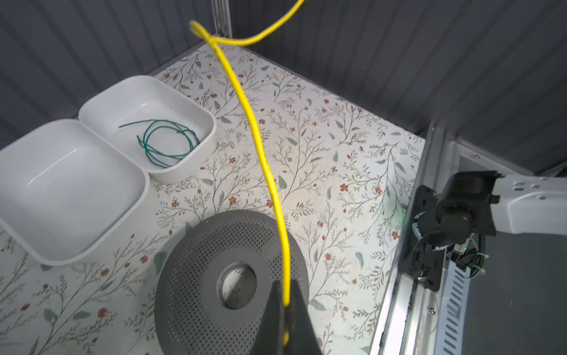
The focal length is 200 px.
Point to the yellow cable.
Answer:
(260,151)

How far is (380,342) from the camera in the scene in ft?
1.027

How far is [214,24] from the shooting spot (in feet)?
2.250

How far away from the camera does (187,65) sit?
22.82 inches

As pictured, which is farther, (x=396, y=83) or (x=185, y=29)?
(x=185, y=29)

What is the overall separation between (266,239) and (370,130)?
0.396 metres

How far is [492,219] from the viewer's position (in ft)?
0.876

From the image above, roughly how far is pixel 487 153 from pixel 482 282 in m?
0.335

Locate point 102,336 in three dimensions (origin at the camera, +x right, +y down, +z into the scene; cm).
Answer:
(-25.4, 20.8, 28.2)

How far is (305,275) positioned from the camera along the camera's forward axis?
0.928ft

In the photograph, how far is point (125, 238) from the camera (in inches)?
13.06

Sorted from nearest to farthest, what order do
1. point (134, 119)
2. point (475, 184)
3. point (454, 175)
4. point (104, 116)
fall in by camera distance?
point (475, 184) < point (454, 175) < point (104, 116) < point (134, 119)

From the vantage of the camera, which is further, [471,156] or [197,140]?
[471,156]

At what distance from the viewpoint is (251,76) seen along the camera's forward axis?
0.584m

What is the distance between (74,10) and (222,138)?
354mm

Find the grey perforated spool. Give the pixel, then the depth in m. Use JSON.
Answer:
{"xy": [196, 276], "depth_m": 0.269}

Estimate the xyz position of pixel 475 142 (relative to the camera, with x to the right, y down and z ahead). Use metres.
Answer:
(0.510, -0.086, 0.530)

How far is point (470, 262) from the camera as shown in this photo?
381mm

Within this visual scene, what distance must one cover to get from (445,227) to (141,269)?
1.592ft
